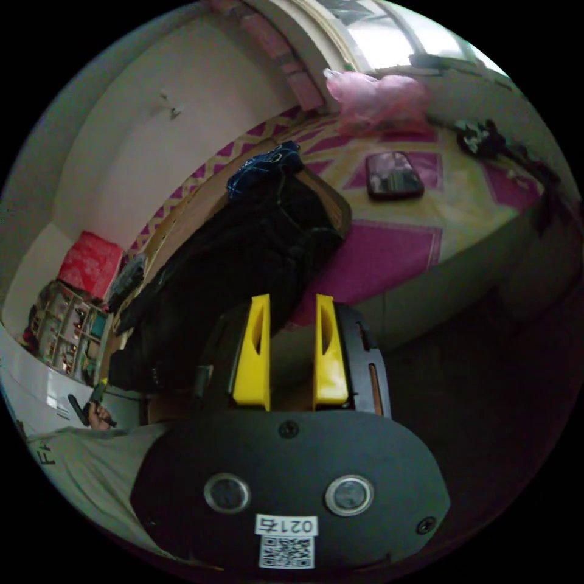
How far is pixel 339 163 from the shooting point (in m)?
0.348

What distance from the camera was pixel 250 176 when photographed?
0.450 m

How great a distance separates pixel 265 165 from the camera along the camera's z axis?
1.440 ft

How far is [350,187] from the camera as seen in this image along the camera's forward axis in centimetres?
27.9

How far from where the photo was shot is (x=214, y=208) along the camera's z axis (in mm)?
669

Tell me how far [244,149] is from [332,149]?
1.549 m

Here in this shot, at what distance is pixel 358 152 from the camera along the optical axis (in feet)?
1.102

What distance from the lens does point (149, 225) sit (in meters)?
1.774

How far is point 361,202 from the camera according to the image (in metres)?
0.246

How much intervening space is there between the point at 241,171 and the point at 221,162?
1499mm

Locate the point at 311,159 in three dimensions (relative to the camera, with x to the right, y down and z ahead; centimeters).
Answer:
(6.5, -43.5, 43.9)

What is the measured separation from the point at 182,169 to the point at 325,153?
189.6 centimetres

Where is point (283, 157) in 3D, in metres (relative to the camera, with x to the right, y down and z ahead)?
(-0.022, -0.417, 0.416)

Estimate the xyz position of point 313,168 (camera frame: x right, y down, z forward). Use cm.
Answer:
(6.3, -35.1, 39.2)

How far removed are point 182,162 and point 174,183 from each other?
0.282 meters

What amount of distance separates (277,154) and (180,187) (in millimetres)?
1855

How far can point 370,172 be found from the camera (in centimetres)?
25.8
